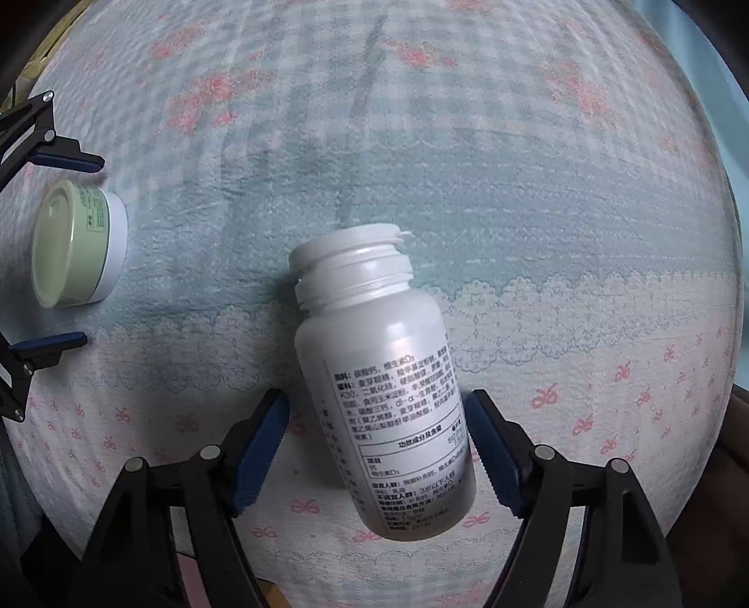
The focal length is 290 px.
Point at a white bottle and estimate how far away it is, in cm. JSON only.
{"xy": [384, 393], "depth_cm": 7.1}
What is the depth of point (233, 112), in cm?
9.8
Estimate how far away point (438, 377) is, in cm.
7.7
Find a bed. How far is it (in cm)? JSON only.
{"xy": [468, 187], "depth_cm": 10.4}
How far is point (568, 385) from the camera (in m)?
0.114
